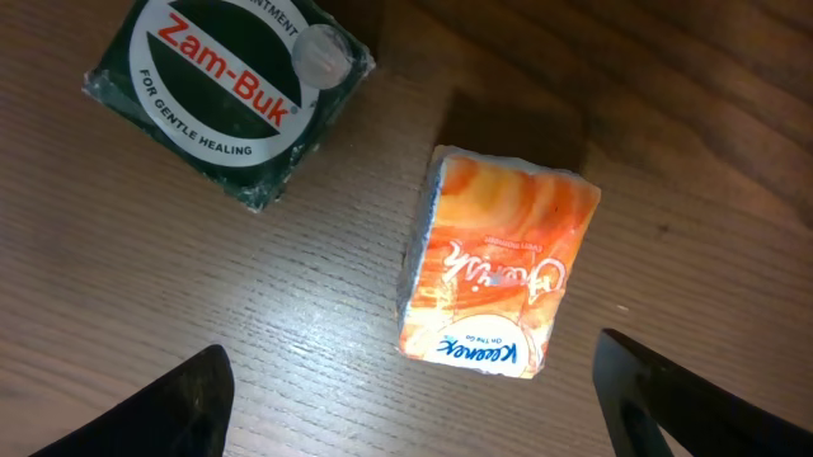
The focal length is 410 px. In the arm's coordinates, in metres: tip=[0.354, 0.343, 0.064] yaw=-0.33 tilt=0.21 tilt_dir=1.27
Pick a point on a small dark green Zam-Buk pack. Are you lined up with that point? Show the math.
Small dark green Zam-Buk pack: pixel (230, 74)
Spot straight below the gripper: (404, 302)
Gap right in the picture: about -0.052 m
Gap up in the picture: about 0.072 m
Picture right, in the arm's axes = (cos(yaw), sin(yaw)) = (cos(-0.33), sin(-0.33)) = (0.946, -0.324)
Picture up, in the arm's axes = (-sin(yaw), cos(yaw)) = (0.324, 0.946)
Move = gap right * picture right + gap up * picture up = -0.052 * (0.946, -0.324) + 0.072 * (0.324, 0.946) = (-0.026, 0.085) m
New position = tip + move = (0.354, 0.343) + (-0.026, 0.085) = (0.328, 0.428) m
Length of the move = sqrt((-0.026)^2 + 0.085^2) = 0.089 m
Lined up (within 0.02 m)? 0.089 >= 0.02, so no
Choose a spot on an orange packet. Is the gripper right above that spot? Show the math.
Orange packet: pixel (506, 210)
Spot straight below the gripper: (404, 302)
Gap right in the picture: about 0.031 m
Gap up in the picture: about 0.033 m
Picture right, in the arm's axes = (cos(yaw), sin(yaw)) = (cos(-0.33), sin(-0.33)) = (0.946, -0.324)
Picture up, in the arm's axes = (-sin(yaw), cos(yaw)) = (0.324, 0.946)
Move = gap right * picture right + gap up * picture up = 0.031 * (0.946, -0.324) + 0.033 * (0.324, 0.946) = (0.040, 0.021) m
New position = tip + move = (0.354, 0.343) + (0.040, 0.021) = (0.394, 0.364) m
Length of the move = sqrt(0.040^2 + 0.021^2) = 0.045 m
Lined up (within 0.02 m)? 0.045 >= 0.02, so no
